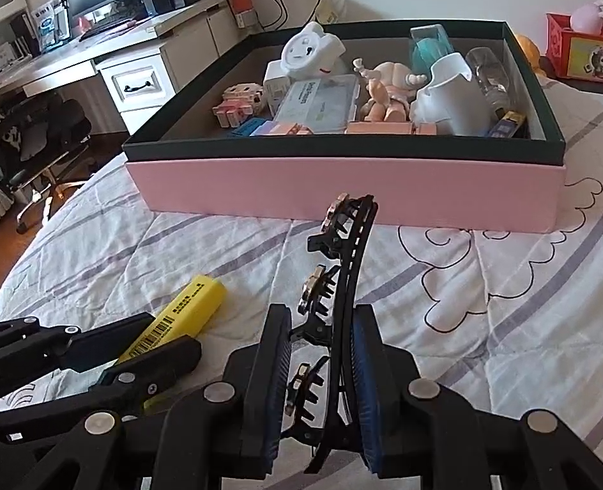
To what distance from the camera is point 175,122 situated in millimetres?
302

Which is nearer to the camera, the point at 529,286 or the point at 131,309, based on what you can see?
the point at 529,286

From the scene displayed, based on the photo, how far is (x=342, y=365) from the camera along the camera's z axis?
105mm

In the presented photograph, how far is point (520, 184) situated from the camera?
177 millimetres

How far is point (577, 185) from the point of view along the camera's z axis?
20.6cm

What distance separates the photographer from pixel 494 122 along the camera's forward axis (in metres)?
0.248

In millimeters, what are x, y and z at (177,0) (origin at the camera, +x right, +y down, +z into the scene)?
(-409, -778, 1047)

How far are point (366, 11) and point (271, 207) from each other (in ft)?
4.124

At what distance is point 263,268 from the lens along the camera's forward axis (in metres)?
0.221

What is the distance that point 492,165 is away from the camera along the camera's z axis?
0.175 metres

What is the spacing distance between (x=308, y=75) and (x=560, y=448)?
310mm

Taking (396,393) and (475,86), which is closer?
(396,393)

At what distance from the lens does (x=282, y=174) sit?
22.1cm

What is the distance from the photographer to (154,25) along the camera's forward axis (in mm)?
920

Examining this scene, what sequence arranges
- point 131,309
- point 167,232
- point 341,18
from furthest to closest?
point 341,18 → point 167,232 → point 131,309

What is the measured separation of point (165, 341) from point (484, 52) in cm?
30.3

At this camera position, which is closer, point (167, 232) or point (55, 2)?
point (167, 232)

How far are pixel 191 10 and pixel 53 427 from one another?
48.87 inches

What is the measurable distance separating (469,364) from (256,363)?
10.6 cm

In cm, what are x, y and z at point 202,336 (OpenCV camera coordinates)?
(-5.1, 4.7, 19.4)

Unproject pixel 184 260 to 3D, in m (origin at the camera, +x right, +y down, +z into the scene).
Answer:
(-0.072, 0.010, 0.237)

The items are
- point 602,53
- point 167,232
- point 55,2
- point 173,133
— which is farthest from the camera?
point 55,2

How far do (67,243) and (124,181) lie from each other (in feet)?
0.261
